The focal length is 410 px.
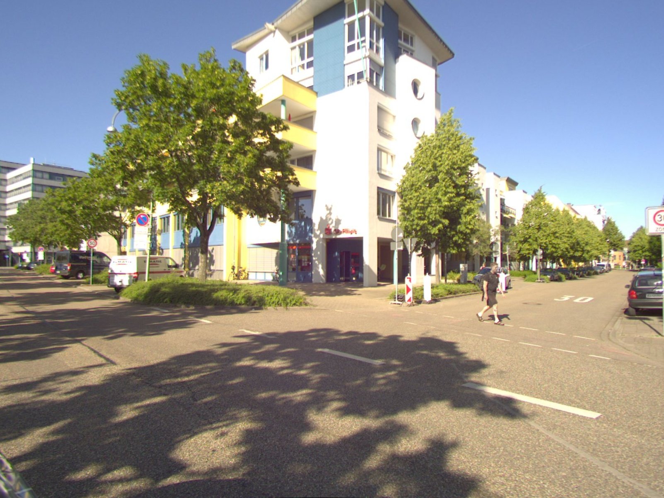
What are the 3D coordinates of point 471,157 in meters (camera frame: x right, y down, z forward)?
(7.42, -4.77, 22.35)

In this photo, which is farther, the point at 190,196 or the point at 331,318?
the point at 190,196

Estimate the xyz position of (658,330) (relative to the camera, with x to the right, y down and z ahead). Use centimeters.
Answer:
(826, 202, 1077)

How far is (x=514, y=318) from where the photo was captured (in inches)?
517

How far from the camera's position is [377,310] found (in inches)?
609

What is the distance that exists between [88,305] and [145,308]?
2892mm

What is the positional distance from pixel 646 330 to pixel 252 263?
83.4ft

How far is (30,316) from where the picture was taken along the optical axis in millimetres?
12013

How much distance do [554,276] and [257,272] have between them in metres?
33.8

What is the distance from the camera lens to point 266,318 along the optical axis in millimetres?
12304

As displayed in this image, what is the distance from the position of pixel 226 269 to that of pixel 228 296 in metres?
17.0

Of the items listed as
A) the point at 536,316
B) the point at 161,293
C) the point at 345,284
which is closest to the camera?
the point at 536,316

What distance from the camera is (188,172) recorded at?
1870 centimetres

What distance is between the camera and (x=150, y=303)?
1560 cm

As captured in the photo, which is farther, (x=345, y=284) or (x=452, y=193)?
(x=345, y=284)

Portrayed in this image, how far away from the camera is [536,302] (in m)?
18.8

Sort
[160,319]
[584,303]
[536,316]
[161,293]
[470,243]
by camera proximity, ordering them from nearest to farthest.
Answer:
[160,319]
[536,316]
[161,293]
[584,303]
[470,243]

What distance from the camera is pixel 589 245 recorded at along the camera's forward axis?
5863 cm

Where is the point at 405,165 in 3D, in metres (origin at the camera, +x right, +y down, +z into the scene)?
(4.97, -5.51, 28.31)

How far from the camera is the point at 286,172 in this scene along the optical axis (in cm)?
1817

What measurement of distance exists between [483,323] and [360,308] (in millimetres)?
5198

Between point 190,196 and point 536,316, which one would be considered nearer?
point 536,316

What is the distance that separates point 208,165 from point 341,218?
1266 cm
